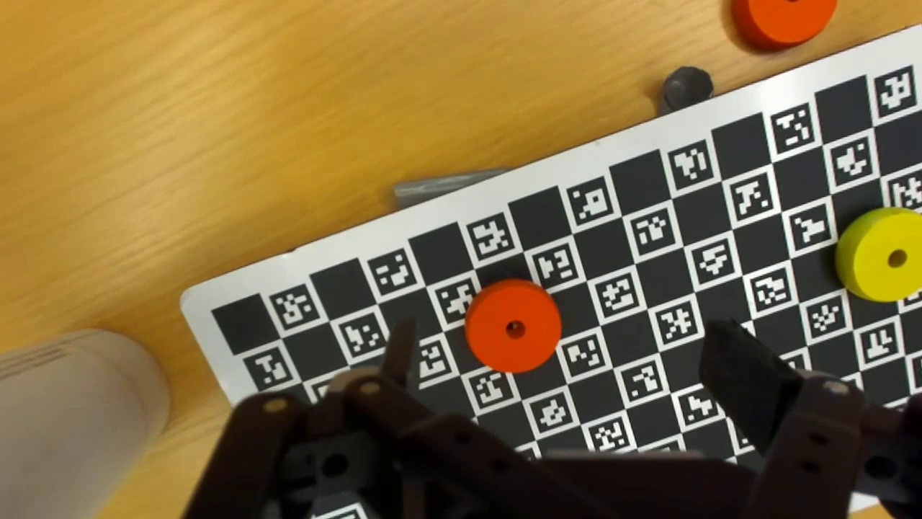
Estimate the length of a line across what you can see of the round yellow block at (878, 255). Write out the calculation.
Physical size ~ 3.6 cm
Opposite edges: (878, 208), (878, 301)
Size in the image = 301 - 208 = 93 px
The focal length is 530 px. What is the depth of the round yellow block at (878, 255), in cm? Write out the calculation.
Depth = focal length * physical size / size in the image = 530 * 3.6 / 93 = 20.5 cm
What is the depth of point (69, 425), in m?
0.161
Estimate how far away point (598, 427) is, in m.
0.224
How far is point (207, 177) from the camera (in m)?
0.212
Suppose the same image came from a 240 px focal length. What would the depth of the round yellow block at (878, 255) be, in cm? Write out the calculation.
Depth = focal length * physical size / size in the image = 240 * 3.6 / 93 = 9.3 cm
